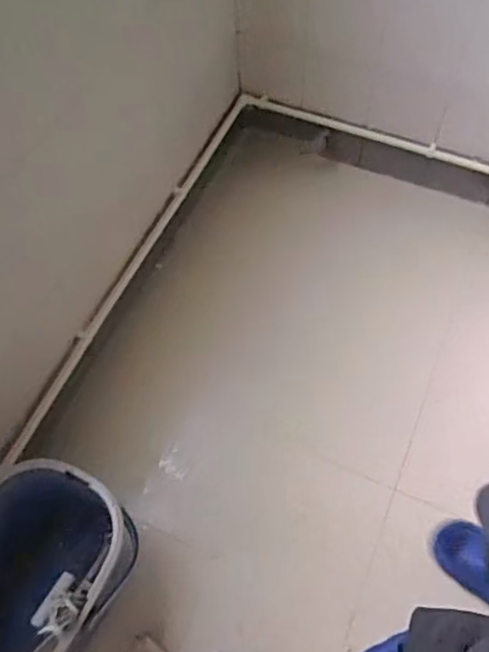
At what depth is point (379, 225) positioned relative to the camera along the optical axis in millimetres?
1969

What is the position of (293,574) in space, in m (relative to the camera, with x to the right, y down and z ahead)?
(0.118, 0.584, 1.405)

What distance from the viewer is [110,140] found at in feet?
5.703

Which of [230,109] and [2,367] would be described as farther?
[230,109]

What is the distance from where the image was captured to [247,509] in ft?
5.103

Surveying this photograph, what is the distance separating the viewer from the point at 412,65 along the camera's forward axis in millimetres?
1564

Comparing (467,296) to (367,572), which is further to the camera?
(467,296)

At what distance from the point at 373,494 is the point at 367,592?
235 mm

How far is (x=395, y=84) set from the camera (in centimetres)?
162.2

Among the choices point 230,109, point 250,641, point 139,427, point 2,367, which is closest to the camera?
point 250,641

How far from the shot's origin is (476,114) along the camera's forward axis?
1642mm

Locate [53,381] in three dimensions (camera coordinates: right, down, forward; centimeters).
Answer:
(-47.4, 13.7, 148.5)

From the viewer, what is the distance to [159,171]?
1.900 m

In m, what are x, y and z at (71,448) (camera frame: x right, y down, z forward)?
(-0.448, 0.317, 1.552)

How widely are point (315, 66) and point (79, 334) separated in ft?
3.296

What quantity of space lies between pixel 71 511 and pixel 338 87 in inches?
53.09

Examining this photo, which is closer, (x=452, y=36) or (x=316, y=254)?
(x=452, y=36)

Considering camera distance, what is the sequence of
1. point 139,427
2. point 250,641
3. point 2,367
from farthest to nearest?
1. point 139,427
2. point 2,367
3. point 250,641

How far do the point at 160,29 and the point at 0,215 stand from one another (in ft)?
2.044

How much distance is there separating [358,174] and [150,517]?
4.064ft

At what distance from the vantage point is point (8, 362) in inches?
57.16

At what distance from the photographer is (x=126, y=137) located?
1756 millimetres

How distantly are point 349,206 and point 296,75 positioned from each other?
45.6 centimetres
